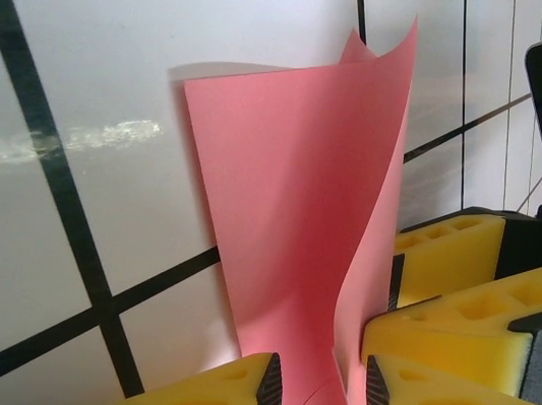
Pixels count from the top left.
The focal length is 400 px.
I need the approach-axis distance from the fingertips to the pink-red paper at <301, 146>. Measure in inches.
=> 1.6 in
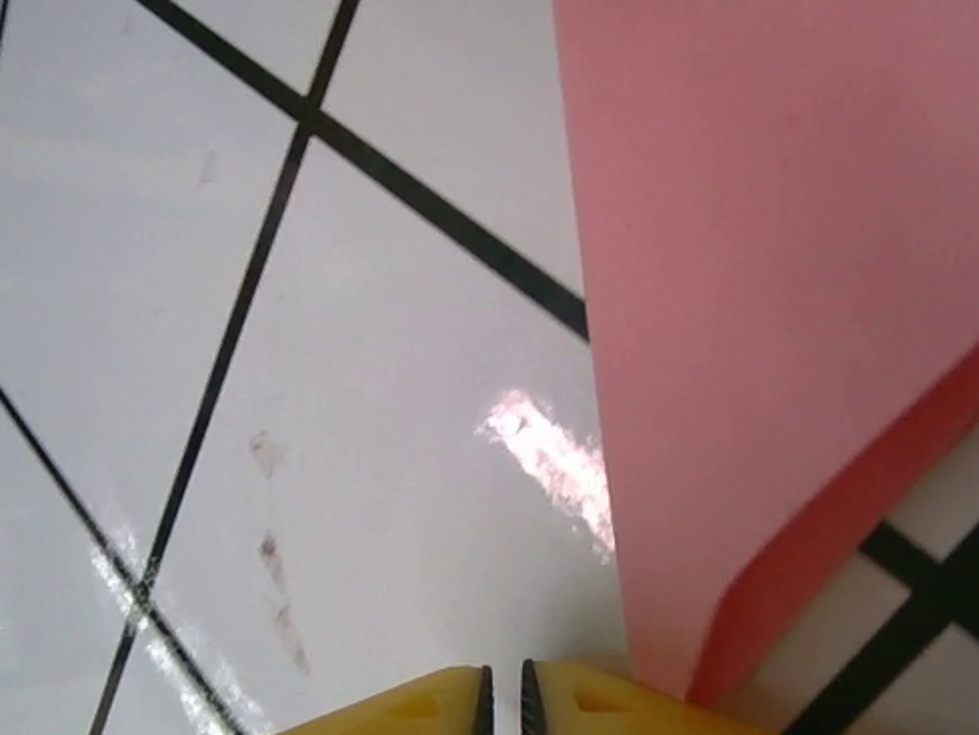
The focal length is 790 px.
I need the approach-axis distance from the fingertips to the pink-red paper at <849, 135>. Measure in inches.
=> 0.3 in
